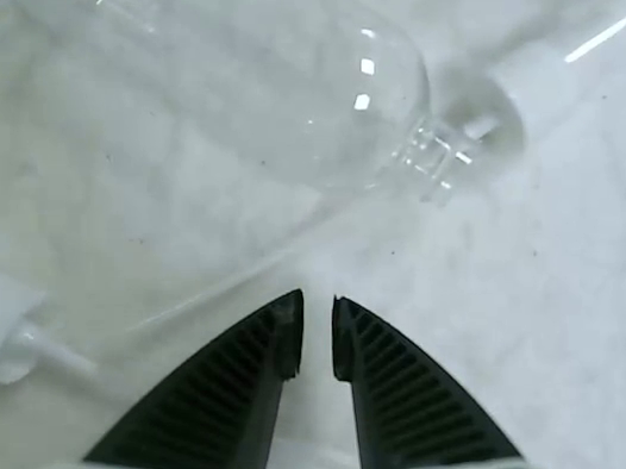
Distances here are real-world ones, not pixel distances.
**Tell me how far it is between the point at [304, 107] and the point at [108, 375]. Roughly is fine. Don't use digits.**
Ninety-one millimetres

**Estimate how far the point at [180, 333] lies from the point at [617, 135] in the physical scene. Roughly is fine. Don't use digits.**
One hundred thirty-three millimetres

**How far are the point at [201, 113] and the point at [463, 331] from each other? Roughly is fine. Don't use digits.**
Ninety-five millimetres

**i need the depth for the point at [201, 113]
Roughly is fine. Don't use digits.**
One hundred fifty-five millimetres

